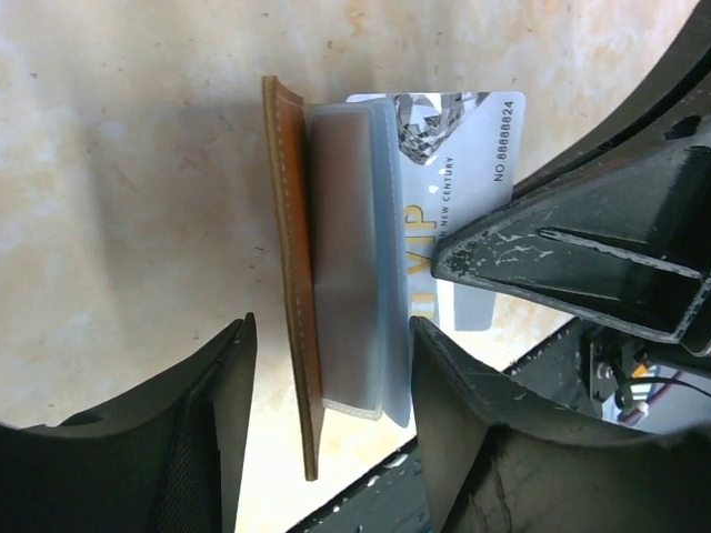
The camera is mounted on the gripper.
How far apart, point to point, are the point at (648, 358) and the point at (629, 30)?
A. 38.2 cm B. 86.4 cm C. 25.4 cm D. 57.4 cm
C.
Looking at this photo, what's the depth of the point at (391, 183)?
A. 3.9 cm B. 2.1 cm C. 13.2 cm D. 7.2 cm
C.
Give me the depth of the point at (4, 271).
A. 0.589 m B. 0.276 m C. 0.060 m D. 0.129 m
D.
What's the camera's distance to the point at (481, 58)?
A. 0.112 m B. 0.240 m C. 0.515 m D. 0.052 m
B.
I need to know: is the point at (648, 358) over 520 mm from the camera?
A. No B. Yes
A.
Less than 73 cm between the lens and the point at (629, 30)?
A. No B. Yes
B.
